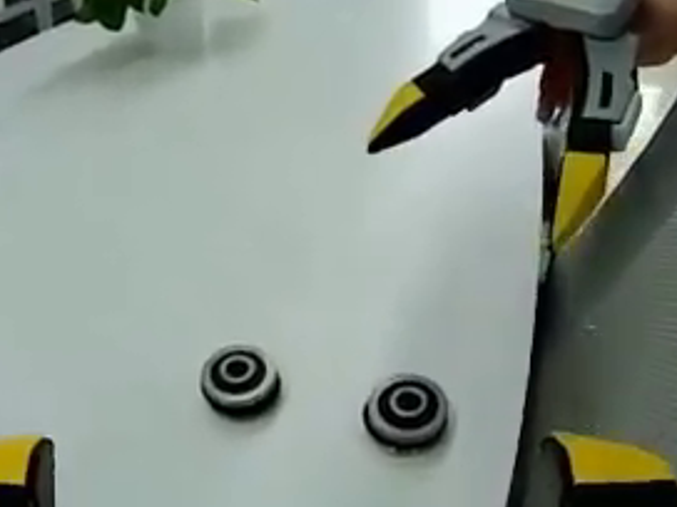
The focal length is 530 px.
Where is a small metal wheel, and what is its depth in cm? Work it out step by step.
Location: (240, 381)
Edge pixels: (202, 381), (280, 381)
Size in the image = 280 - 202 = 78 px
True size ≈ 4.2 cm
Depth = focal length · true size / size in the image = 530 · 4.2 / 78 = 28.5 cm
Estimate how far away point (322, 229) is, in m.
0.416
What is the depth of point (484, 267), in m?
0.366
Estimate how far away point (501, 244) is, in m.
0.387
